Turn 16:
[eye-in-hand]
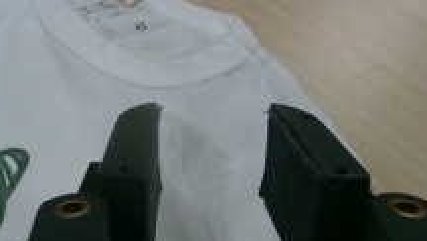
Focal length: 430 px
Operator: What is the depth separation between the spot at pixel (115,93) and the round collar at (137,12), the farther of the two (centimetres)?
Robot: The distance from the camera to the round collar at (137,12) exceeds that to the spot at pixel (115,93) by 3.5 cm.
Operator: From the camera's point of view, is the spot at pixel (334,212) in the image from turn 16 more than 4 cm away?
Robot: Yep
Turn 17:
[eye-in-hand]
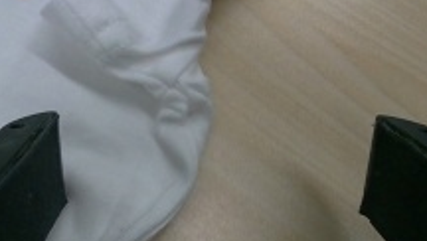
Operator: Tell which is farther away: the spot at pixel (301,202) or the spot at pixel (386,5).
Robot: Of the spot at pixel (301,202) and the spot at pixel (386,5), the one sitting further away is the spot at pixel (386,5).
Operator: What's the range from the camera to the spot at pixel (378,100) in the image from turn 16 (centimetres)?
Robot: In camera coordinates, the spot at pixel (378,100) in the image from turn 16 has a depth of 24.5 cm.
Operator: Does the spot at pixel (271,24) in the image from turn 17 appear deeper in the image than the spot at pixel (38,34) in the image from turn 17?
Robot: Yep
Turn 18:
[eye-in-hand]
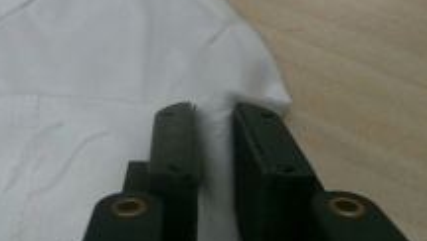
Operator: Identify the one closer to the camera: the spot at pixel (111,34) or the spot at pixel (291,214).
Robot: Of the spot at pixel (291,214) and the spot at pixel (111,34), the one nearer the lens is the spot at pixel (291,214).
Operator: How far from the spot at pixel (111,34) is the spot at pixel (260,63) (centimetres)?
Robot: The spot at pixel (260,63) and the spot at pixel (111,34) sit about 5.1 cm from each other.
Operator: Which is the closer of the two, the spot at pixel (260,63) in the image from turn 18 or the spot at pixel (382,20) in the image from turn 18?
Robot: Of the spot at pixel (260,63) in the image from turn 18 and the spot at pixel (382,20) in the image from turn 18, the one in front from the camera's view is the spot at pixel (260,63) in the image from turn 18.
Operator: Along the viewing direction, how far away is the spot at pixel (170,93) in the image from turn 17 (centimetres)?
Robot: The spot at pixel (170,93) in the image from turn 17 has a depth from the camera of 11.0 cm.
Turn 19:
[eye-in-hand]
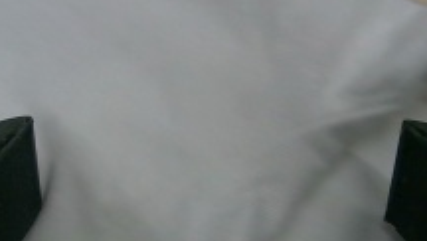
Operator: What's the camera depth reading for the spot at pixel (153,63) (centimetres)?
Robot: The spot at pixel (153,63) appears at a camera distance of 12.0 cm.
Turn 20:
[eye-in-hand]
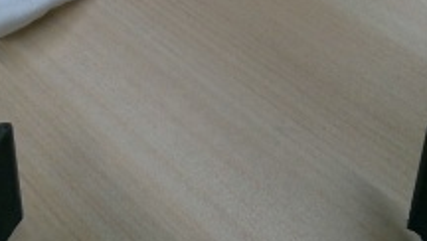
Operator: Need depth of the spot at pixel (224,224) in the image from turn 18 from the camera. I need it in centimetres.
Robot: Seen from the camera, the spot at pixel (224,224) in the image from turn 18 lies at a depth of 9.3 cm.
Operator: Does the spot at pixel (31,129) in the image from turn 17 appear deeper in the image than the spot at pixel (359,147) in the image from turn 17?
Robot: Nope
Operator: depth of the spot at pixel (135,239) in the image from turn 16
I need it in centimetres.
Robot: The spot at pixel (135,239) in the image from turn 16 has a depth from the camera of 7.8 cm.
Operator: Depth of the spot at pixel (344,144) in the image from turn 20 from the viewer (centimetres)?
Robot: The distance between the lens and the spot at pixel (344,144) in the image from turn 20 is 11.8 cm.
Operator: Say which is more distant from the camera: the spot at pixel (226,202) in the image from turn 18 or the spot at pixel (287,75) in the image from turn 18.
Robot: Of the two, the spot at pixel (226,202) in the image from turn 18 and the spot at pixel (287,75) in the image from turn 18, the farther is the spot at pixel (287,75) in the image from turn 18.
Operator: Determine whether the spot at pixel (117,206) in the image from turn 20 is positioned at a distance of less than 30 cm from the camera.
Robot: Yep
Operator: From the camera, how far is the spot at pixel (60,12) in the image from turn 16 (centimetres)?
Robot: The depth of the spot at pixel (60,12) in the image from turn 16 is 22.6 cm.
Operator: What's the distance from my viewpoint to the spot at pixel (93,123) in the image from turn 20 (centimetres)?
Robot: The spot at pixel (93,123) in the image from turn 20 is at a depth of 11.7 cm.
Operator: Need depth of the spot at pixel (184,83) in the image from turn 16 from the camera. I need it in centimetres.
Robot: The distance between the lens and the spot at pixel (184,83) in the image from turn 16 is 21.8 cm.
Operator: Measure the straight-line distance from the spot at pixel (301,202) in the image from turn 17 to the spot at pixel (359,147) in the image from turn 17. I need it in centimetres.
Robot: The spot at pixel (301,202) in the image from turn 17 and the spot at pixel (359,147) in the image from turn 17 sit about 2.6 cm from each other.
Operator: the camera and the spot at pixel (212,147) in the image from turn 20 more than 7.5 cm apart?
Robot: Yep
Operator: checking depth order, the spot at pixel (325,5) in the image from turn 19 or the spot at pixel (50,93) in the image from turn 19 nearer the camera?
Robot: Between the spot at pixel (50,93) in the image from turn 19 and the spot at pixel (325,5) in the image from turn 19, the nearer to the camera turns out to be the spot at pixel (50,93) in the image from turn 19.
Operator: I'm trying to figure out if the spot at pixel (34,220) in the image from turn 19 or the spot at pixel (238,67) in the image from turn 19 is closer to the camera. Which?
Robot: In the comparison between the spot at pixel (34,220) in the image from turn 19 and the spot at pixel (238,67) in the image from turn 19, the closer to the camera is the spot at pixel (34,220) in the image from turn 19.
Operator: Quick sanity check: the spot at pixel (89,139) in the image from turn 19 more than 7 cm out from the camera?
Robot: Yep
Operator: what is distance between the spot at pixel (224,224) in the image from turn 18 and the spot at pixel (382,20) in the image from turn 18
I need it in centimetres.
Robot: As the crow flies, the spot at pixel (224,224) in the image from turn 18 to the spot at pixel (382,20) in the image from turn 18 is 9.3 cm.
